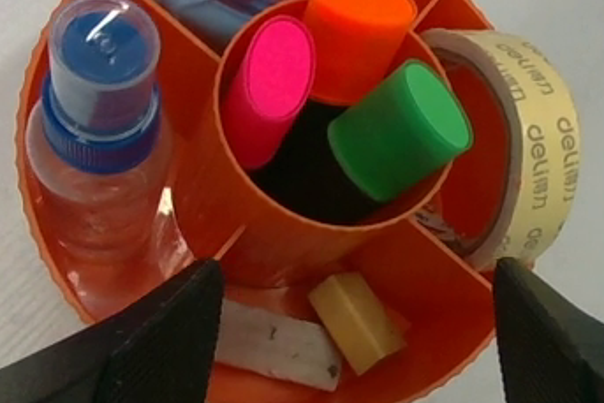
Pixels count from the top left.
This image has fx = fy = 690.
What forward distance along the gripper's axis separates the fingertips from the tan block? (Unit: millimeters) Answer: approx. 38 millimetres
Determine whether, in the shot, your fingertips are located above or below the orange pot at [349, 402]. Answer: above
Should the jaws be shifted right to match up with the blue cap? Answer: nope
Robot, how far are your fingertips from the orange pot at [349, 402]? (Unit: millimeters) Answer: approx. 66 millimetres
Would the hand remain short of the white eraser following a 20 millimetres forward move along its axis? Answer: yep
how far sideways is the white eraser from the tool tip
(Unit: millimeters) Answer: left 28 millimetres
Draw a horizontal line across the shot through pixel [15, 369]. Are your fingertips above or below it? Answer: above
